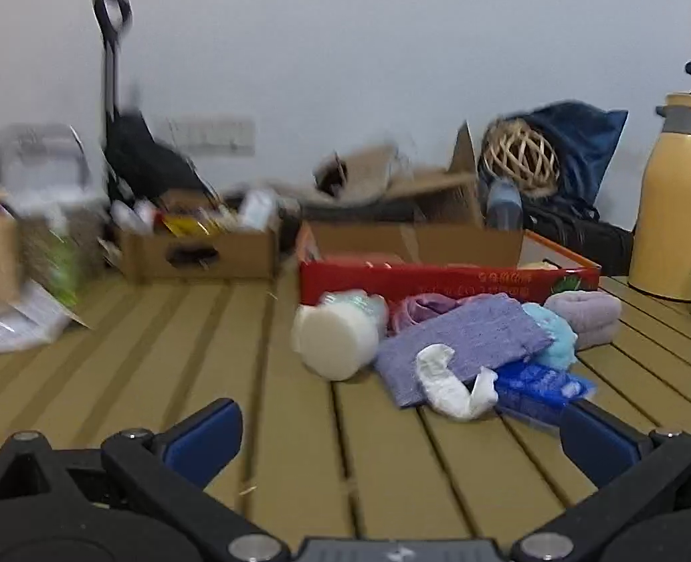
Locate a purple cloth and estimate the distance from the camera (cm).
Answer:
[459,346], 38.5 cm

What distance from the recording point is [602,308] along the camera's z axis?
448 millimetres

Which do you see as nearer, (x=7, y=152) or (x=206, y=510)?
(x=206, y=510)

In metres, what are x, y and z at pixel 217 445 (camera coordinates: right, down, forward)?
(-0.035, 0.043, 0.126)

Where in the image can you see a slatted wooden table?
[152, 369]

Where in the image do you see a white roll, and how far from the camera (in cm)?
[336, 339], 39.0 cm

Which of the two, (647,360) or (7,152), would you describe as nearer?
(647,360)

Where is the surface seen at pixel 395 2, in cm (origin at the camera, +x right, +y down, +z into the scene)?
(11.1, -72.0, 114.4)

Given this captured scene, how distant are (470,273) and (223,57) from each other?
0.97 metres

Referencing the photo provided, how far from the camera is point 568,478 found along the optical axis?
26.9 cm

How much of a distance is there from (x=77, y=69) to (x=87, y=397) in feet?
3.67

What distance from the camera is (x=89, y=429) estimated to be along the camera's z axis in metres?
0.31

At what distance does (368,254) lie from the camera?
2.318ft

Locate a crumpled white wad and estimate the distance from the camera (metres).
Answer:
(449, 383), 0.351 metres

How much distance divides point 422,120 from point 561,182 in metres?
0.39

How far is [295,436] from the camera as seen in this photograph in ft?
1.06

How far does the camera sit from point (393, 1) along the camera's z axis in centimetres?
114.3

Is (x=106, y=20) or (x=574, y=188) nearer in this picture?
(x=106, y=20)

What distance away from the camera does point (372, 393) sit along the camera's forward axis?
38.2 cm

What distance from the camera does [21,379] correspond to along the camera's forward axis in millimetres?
368

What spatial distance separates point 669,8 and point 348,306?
156.9 cm

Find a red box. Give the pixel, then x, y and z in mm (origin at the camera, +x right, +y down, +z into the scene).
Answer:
(446,282), at (101, 2, 494)

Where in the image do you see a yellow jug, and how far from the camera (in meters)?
(680, 209), 0.592 meters
